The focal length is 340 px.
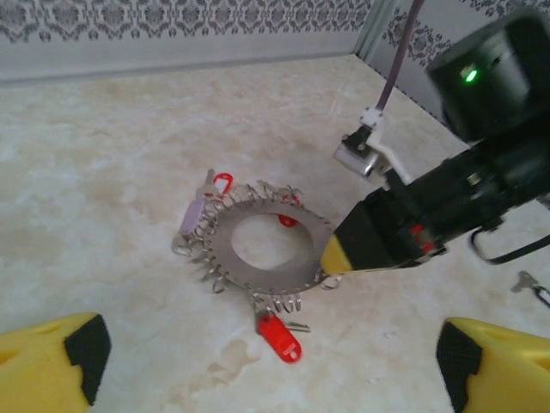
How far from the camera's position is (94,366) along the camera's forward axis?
0.291ft

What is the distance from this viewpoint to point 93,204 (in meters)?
0.348

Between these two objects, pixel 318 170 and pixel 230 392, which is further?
pixel 318 170

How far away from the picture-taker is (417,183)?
0.265 m

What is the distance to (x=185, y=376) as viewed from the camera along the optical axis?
269 millimetres

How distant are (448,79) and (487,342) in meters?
0.198

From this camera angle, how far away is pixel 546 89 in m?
0.203

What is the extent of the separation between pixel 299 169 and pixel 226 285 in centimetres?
20.5

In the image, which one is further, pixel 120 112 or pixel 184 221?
pixel 120 112

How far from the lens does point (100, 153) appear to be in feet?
1.294

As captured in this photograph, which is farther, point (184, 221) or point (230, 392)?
point (184, 221)

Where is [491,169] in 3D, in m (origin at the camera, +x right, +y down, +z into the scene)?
(0.156, -0.028, 0.235)

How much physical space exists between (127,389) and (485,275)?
0.424m

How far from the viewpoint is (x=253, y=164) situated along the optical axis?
44.8 cm

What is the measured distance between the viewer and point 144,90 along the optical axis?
1.612ft

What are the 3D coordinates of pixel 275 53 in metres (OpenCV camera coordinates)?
(0.013, -0.318, 0.690)

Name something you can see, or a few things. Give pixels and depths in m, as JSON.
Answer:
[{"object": "red key", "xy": [279, 337], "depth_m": 0.300}]

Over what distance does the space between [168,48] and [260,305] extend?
45.0 cm
